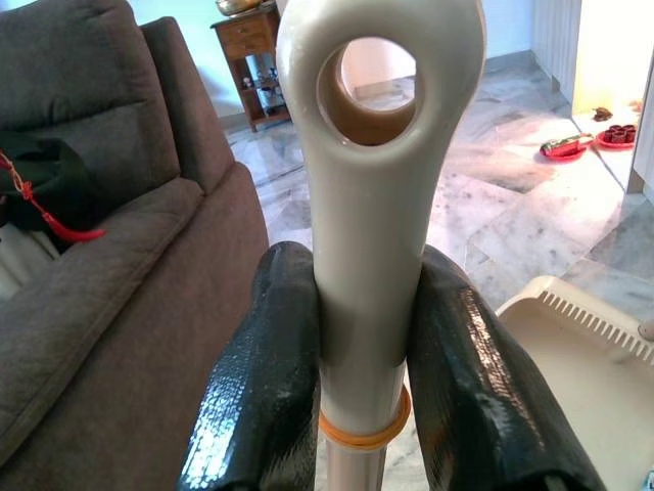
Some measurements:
### Which one is more distant from the lens: the broom handle @ (378, 153) or the spot at pixel (48, 242)?
The spot at pixel (48, 242) lies farther out.

### Which of these is closer to the viewer: the spot at pixel (17, 402) or the spot at pixel (220, 259)?
The spot at pixel (17, 402), by the look of it.

### Looking at this photo, what's the depth of the spot at pixel (39, 416)?
I'd estimate 51.8 centimeters.

### Could you figure out which of the spot at pixel (503, 234) and the spot at pixel (567, 304) is farther away?
The spot at pixel (503, 234) is further.

### please estimate depth for the spot at pixel (396, 266)
Maybe 7.1 centimeters.

### Tell me the distance between the broom handle @ (378, 153) and the spot at pixel (39, 416).
I'd say 62.7 centimeters.

### What's the 3D distance the spot at pixel (503, 234) to the spot at pixel (48, 242)?
119.3 centimeters

